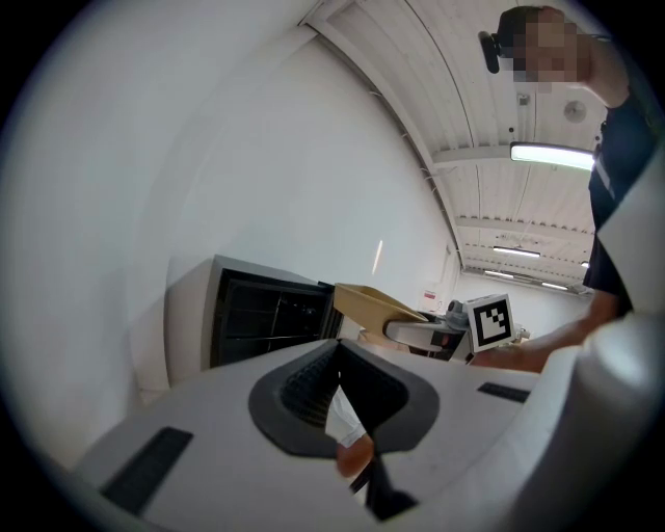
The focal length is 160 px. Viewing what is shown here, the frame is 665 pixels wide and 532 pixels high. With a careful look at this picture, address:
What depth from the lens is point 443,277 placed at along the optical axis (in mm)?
3292

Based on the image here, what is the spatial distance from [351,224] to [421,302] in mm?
1997

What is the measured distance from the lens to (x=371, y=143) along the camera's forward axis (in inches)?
42.17

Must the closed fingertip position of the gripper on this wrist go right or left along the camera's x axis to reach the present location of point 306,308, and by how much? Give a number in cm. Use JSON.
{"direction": "left", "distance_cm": 11.4}

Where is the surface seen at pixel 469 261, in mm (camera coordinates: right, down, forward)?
(4792, -104, 4592)

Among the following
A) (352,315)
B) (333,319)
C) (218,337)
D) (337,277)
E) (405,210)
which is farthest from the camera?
(405,210)

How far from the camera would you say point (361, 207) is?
1094 mm

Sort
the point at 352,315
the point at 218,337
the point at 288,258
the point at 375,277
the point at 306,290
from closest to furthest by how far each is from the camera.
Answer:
the point at 352,315 → the point at 218,337 → the point at 306,290 → the point at 288,258 → the point at 375,277

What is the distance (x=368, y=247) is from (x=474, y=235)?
385.0 cm

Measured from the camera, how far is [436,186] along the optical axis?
1.90 meters

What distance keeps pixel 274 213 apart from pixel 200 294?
0.50 meters

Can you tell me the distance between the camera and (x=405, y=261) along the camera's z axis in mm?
1718

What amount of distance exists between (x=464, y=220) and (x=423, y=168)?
191.1cm

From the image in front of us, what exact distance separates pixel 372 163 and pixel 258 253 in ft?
3.56

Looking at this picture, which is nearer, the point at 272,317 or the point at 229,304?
the point at 229,304

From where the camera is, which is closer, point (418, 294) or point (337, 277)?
point (337, 277)

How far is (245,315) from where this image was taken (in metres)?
0.62

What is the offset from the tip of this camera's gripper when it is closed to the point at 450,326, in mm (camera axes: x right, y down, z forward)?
(152, 33, 69)

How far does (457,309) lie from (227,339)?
498 mm

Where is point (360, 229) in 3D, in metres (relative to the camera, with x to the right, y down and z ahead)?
(0.184, -0.258, 1.123)

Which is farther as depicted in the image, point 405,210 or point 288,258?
point 405,210

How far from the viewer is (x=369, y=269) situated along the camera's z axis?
4.181ft

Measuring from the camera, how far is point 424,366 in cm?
6.4

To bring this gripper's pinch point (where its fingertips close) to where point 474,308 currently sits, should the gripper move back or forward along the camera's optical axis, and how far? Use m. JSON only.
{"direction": "forward", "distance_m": 0.046}

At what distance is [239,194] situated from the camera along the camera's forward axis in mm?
591

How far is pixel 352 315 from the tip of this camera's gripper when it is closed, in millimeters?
158

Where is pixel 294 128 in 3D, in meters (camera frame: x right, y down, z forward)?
(-0.217, -0.734, 0.673)
